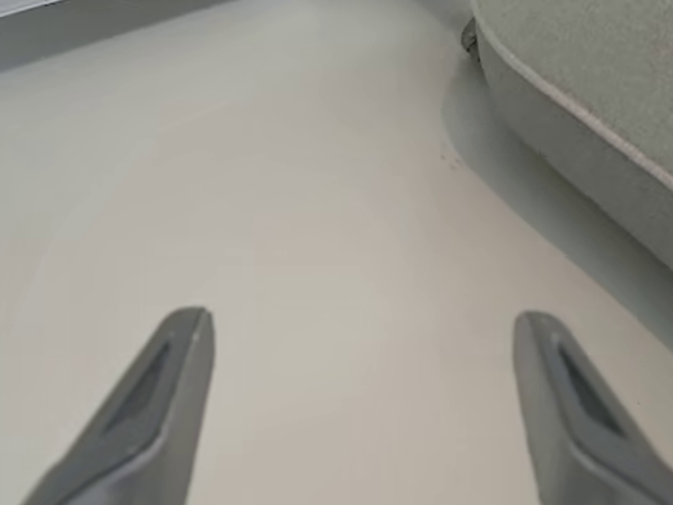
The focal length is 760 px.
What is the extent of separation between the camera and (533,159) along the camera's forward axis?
659 millimetres

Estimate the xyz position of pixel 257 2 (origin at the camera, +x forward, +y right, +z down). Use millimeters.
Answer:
(778, -78, -247)

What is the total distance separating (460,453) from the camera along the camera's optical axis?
468 millimetres

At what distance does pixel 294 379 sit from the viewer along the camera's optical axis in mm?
493

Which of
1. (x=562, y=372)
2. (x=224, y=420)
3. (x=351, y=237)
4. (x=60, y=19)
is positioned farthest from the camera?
(x=60, y=19)

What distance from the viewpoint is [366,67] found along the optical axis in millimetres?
727

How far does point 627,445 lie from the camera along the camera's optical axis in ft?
0.30

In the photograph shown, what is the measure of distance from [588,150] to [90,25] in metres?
0.47

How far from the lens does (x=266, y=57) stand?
0.72 metres

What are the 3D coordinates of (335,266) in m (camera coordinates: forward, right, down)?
(0.561, 0.000, 0.010)

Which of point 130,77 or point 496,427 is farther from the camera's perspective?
point 130,77

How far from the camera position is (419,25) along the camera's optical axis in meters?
0.78

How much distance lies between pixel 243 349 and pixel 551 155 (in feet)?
0.88

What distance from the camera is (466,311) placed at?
54.6cm

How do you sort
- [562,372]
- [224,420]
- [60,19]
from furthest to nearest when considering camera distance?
[60,19] → [224,420] → [562,372]

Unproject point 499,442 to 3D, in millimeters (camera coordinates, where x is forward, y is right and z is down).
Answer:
(477, 106, 123)

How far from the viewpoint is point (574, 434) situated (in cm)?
9.3

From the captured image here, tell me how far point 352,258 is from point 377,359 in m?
0.09

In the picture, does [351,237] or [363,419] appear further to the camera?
[351,237]

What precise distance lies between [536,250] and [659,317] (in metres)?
0.10

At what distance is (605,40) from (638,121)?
5.3 cm

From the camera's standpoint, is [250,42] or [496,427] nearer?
[496,427]

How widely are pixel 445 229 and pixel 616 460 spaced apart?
20.24 inches
